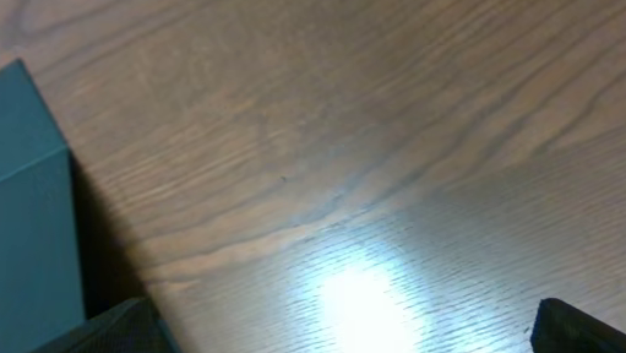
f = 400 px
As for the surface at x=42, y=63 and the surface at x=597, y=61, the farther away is the surface at x=42, y=63.
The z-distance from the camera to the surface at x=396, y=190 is 11.5 in.
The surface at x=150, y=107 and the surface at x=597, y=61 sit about 12.6 in from each other.
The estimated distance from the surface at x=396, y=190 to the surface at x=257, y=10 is 6.4 in.
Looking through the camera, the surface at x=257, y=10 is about 11.2 in away.
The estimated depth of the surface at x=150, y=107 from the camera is 12.7 in.
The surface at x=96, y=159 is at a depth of 13.5 in.
